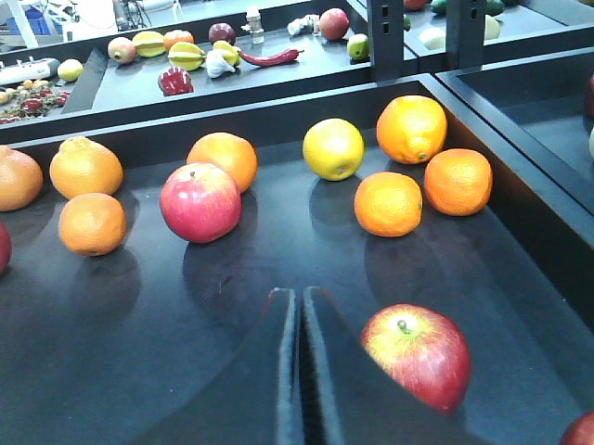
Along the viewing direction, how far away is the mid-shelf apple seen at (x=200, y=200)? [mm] Somewhere near 518 millimeters.
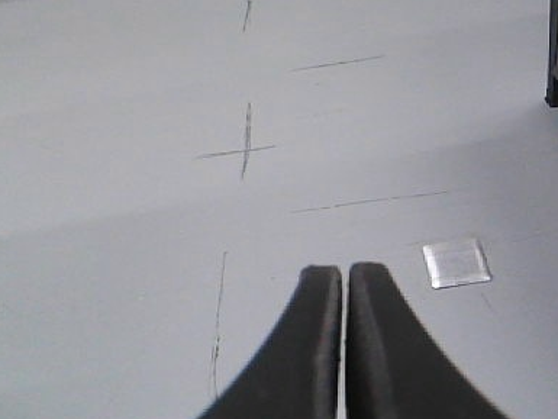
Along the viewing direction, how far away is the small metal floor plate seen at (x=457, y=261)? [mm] Somewhere near 1417 millimeters.
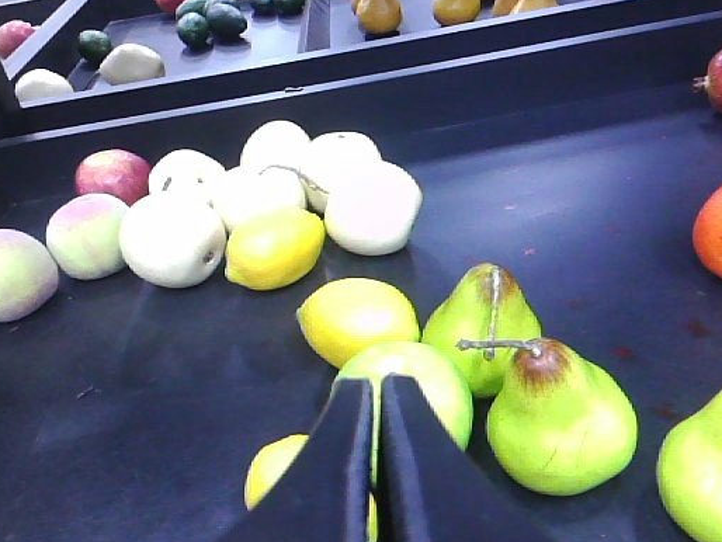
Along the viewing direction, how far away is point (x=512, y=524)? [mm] Somewhere near 74 millimeters.
